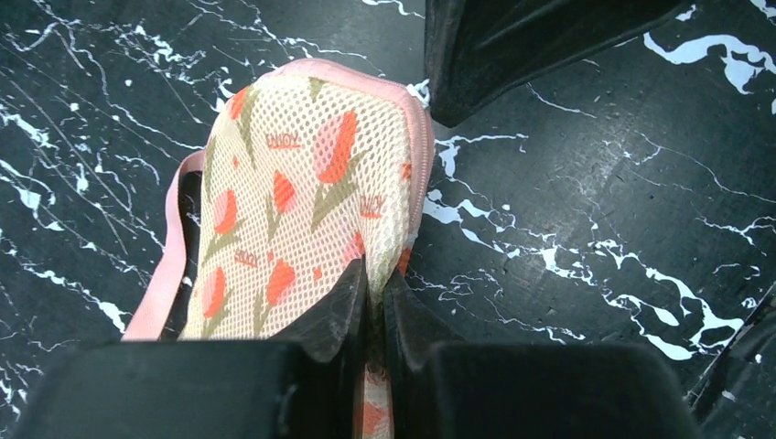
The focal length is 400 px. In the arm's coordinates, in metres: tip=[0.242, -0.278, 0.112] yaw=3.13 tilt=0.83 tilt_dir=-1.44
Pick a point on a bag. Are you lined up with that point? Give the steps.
Bag: at (314, 160)
Going straight down, the gripper lands at: (375, 273)
Offset right in the image ≈ -0.025 m
Offset up in the image ≈ 0.043 m
Image right, in the arm's axes = (cos(yaw), sin(yaw)) = (cos(3.13), sin(3.13)) = (-1.000, 0.012)
Image up, in the arm's axes = (-sin(yaw), cos(yaw)) = (-0.012, -1.000)
Move = offset right × image right + offset up × image up = -0.025 × (-1.000, 0.012) + 0.043 × (-0.012, -1.000) = (0.024, -0.043) m
New position = tip + move = (0.242, -0.278) + (0.024, -0.043) = (0.266, -0.321) m
Distance to move = √(0.024² + (-0.043)²) = 0.049 m
Lined up (within 0.02 m)? 0.049 ≥ 0.02, so no
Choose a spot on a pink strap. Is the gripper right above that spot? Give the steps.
Pink strap: at (146, 325)
Going straight down, the gripper lands at: (375, 273)
Offset right in the image ≈ -0.181 m
Offset up in the image ≈ -0.061 m
Image right, in the arm's axes = (cos(yaw), sin(yaw)) = (cos(3.13), sin(3.13)) = (-1.000, 0.012)
Image up, in the arm's axes = (-sin(yaw), cos(yaw)) = (-0.012, -1.000)
Move = offset right × image right + offset up × image up = -0.181 × (-1.000, 0.012) + (-0.061) × (-0.012, -1.000) = (0.182, 0.059) m
New position = tip + move = (0.242, -0.278) + (0.182, 0.059) = (0.424, -0.219) m
Distance to move = √(0.182² + 0.059²) = 0.191 m
Lined up (within 0.02 m)? 0.191 ≥ 0.02, so no
